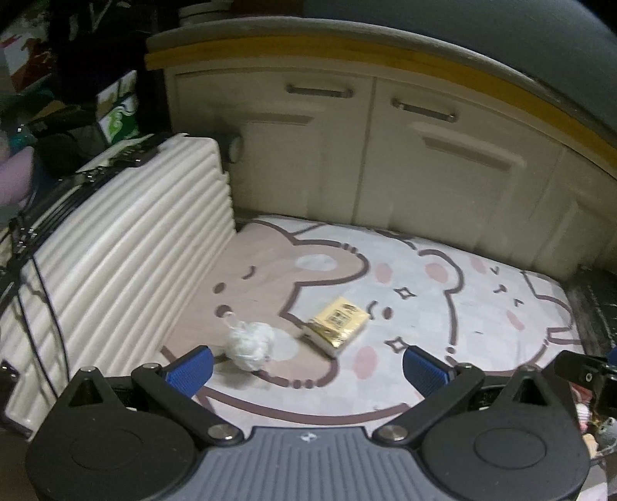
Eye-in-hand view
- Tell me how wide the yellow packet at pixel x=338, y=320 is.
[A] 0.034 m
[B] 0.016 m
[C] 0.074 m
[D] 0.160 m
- C
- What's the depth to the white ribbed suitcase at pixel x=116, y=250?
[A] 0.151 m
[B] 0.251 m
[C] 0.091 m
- B
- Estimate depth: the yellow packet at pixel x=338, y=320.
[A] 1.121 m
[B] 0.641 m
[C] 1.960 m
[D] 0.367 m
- D
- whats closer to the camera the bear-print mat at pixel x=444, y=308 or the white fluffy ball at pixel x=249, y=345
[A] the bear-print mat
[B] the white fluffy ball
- B
